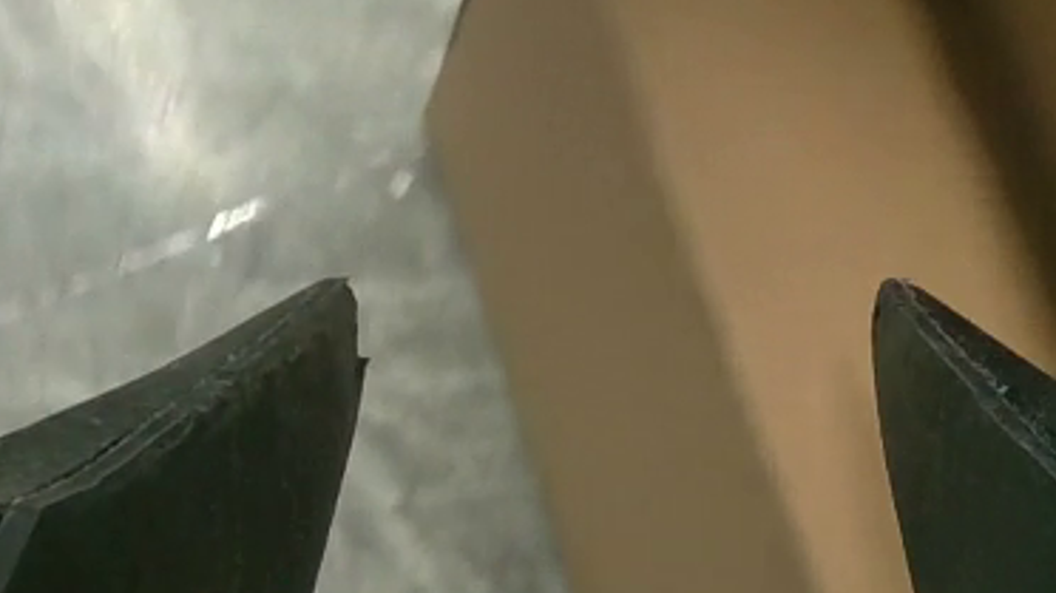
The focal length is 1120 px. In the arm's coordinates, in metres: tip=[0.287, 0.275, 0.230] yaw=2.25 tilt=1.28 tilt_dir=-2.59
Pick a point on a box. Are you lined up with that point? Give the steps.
Box: at (779, 61)
Going straight down, the gripper lands at: (371, 478)
Gap right in the image ≈ 0.041 m
Gap up in the image ≈ 0.058 m
Image right, in the arm's axes = (cos(yaw), sin(yaw)) = (cos(2.25), sin(2.25)) = (-0.628, 0.778)
Image up, in the arm's axes = (-sin(yaw), cos(yaw)) = (-0.778, -0.628)
Move = gap right × image right + gap up × image up = 0.041 × (-0.628, 0.778) + 0.058 × (-0.778, -0.628) = (-0.071, -0.005) m
New position = tip + move = (0.287, 0.275) + (-0.071, -0.005) = (0.216, 0.270) m
Length of the move = √((-0.071)² + (-0.005)²) = 0.071 m
Lined up (within 0.02 m)? 0.071 ≥ 0.02, so no
